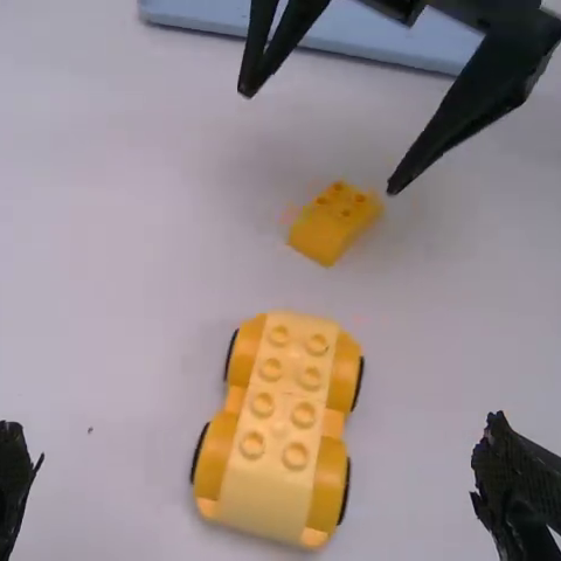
**How far forward along the approach axis does the car sit relative to the gripper's fingertips?**
About 5.7 cm

**am I lined up on the car to within 3 cm**
No

